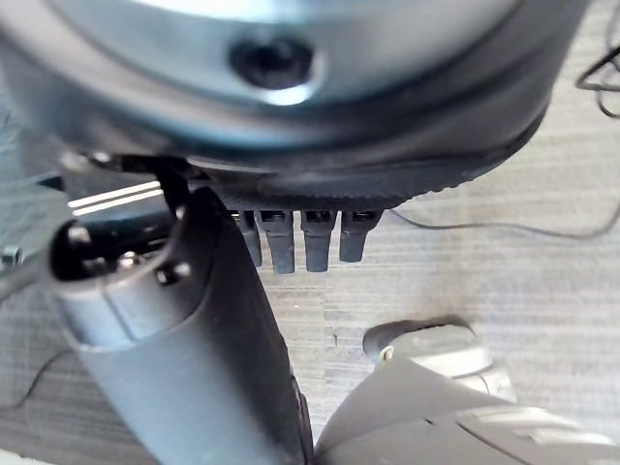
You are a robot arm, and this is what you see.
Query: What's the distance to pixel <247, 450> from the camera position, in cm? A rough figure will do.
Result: It's 7 cm away.
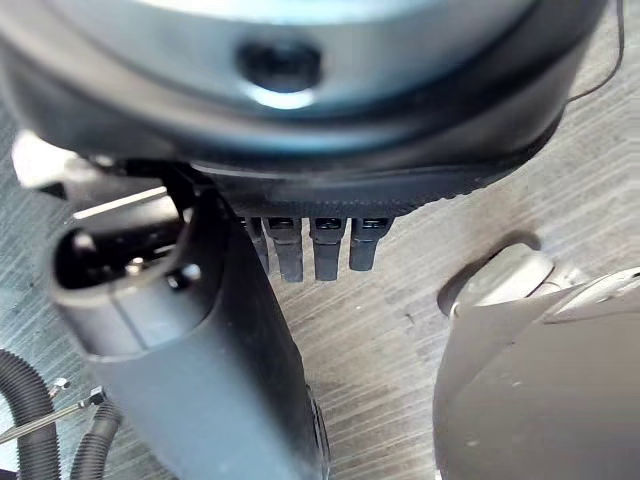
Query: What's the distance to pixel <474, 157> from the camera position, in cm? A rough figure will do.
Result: It's 6 cm away.
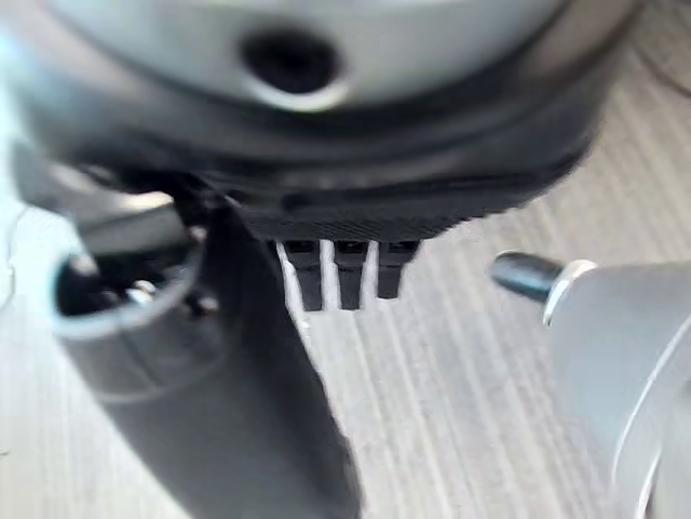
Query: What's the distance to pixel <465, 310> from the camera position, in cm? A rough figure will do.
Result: It's 59 cm away.
